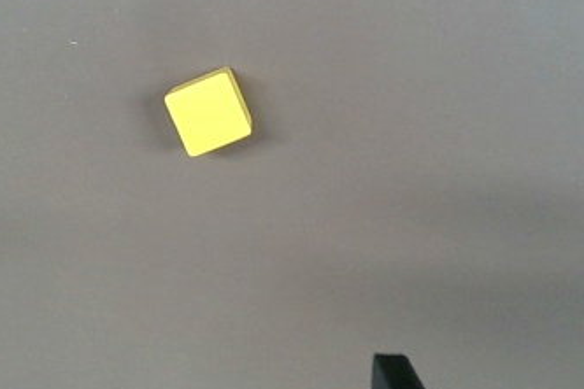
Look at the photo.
**Where in the image can you see the block?**
(211,113)

